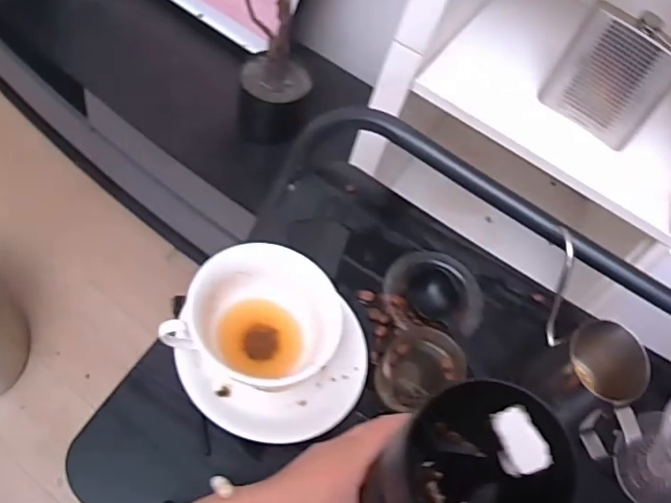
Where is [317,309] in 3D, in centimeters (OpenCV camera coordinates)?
(-1.4, 4.1, 41.7)

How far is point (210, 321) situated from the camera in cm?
40.5

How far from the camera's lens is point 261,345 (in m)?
0.426

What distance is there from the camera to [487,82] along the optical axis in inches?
28.74

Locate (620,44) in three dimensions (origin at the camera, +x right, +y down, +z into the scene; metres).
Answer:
(0.299, -0.220, 0.533)

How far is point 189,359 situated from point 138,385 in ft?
0.154

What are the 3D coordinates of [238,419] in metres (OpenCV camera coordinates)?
(-0.076, 0.123, 0.410)

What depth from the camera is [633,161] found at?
0.653m

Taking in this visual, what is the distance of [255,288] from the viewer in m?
0.431

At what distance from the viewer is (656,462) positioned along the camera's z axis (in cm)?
43.4

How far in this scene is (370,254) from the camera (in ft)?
1.724

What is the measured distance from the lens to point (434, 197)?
933mm

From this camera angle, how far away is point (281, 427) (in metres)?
0.410
